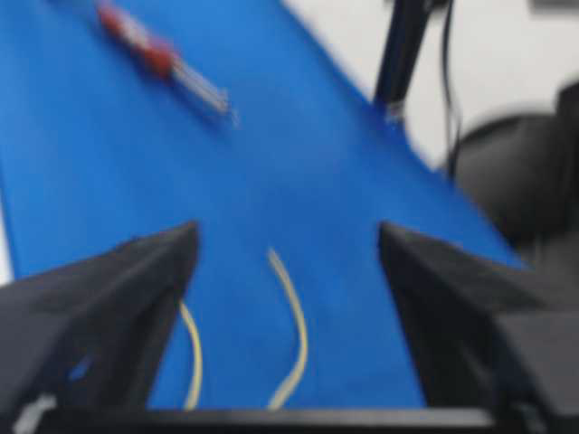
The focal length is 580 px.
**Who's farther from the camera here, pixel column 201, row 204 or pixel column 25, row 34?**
I'd go with pixel column 25, row 34.

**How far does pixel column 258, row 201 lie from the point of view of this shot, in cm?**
40.2 cm, roughly.

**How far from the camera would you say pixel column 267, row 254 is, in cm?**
I'd say 37.4 cm.

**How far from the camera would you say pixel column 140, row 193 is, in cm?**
Around 40.0 cm.

